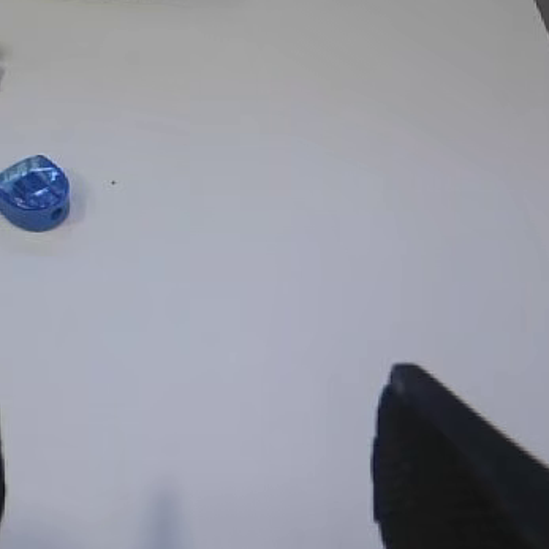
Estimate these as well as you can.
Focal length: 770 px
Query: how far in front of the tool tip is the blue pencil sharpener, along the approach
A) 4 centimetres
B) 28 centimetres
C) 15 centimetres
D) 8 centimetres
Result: B)
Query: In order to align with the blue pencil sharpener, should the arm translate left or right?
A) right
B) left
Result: B)
